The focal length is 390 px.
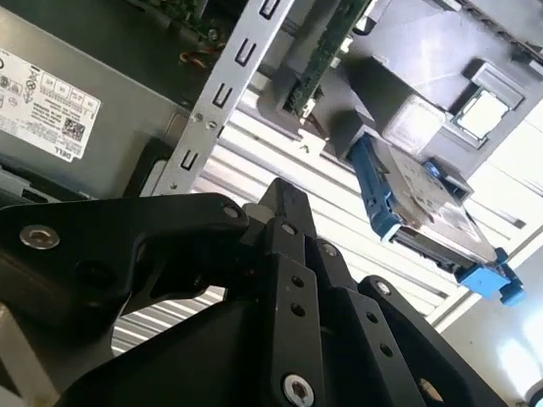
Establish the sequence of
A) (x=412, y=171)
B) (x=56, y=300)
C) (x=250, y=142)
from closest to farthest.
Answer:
(x=56, y=300), (x=412, y=171), (x=250, y=142)

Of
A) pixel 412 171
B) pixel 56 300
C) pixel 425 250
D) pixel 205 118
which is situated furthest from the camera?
pixel 412 171

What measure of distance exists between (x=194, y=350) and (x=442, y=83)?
1.107 feet

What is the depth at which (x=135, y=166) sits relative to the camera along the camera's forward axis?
216mm

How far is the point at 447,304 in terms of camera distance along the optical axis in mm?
474

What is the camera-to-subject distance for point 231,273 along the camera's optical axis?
0.356 ft

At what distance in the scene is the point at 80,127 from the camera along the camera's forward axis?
20.6 centimetres

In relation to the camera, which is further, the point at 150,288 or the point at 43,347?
the point at 150,288

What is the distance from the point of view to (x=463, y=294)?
1.531 feet

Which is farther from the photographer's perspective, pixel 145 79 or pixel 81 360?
pixel 145 79

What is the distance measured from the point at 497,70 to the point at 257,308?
330 millimetres

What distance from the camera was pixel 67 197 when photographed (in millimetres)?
221

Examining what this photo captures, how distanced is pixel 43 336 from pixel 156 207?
4.0 cm

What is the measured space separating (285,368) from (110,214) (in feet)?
0.17

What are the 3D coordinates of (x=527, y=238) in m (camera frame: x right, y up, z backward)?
(0.286, -0.039, -0.427)

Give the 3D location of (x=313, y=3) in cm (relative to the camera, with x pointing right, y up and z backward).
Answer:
(3.3, 16.0, -31.1)

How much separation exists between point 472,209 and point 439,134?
10.6 centimetres

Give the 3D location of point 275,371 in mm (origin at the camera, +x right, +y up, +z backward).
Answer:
(1, -27, -62)

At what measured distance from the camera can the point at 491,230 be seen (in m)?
0.42

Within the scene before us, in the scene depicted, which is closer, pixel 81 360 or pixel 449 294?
pixel 81 360

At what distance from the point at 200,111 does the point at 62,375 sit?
14.2 centimetres

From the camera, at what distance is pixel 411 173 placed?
31.9cm

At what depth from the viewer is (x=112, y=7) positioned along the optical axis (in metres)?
0.27
